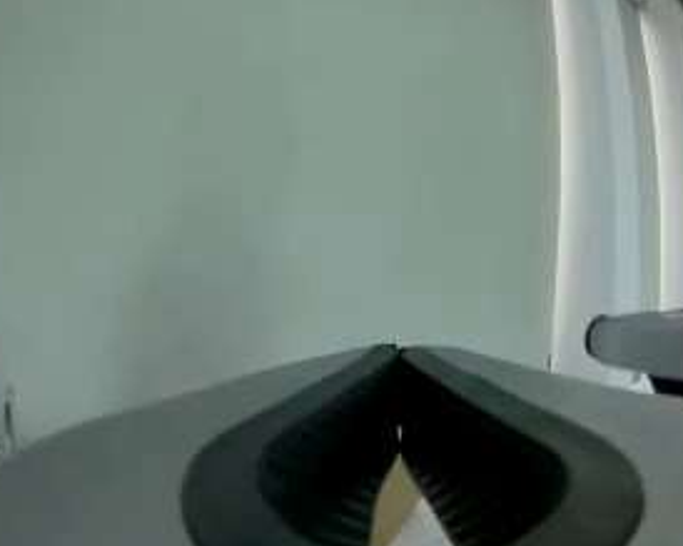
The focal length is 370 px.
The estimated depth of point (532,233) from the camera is 97.4 cm.
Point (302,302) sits 69.1 cm from the camera.
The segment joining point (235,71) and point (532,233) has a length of 86.2 cm.
